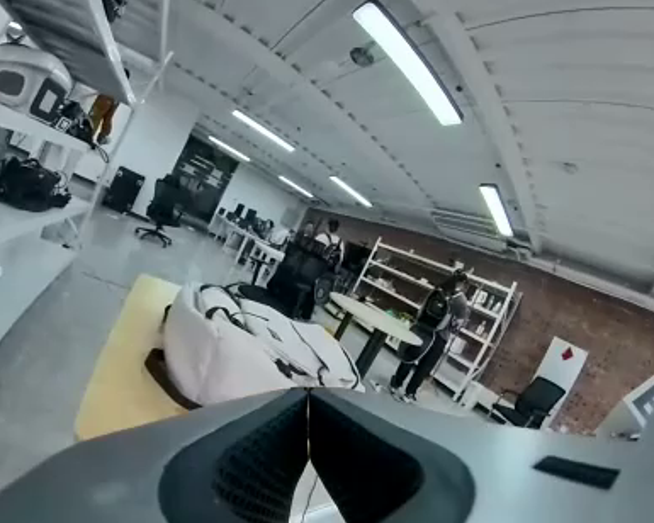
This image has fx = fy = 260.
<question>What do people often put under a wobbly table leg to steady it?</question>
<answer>A folded piece of paper or card</answer>
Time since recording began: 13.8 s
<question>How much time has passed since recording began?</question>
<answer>13.8 seconds have passed since recording began.</answer>
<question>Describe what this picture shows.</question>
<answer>A tilted view of a large indoor workspace shows a white bag on a yellow surface, with people, shelves, desks and chairs beyond it.</answer>
<question>I'd like the distance from the camera to the point at pixel (242, 348). (in m) Number only.</question>
<answer>0.38</answer>
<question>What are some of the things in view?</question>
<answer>Shelves, tables, office chairs, people, a white bag, ceiling lights</answer>
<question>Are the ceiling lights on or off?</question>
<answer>The ceiling lights are on.</answer>
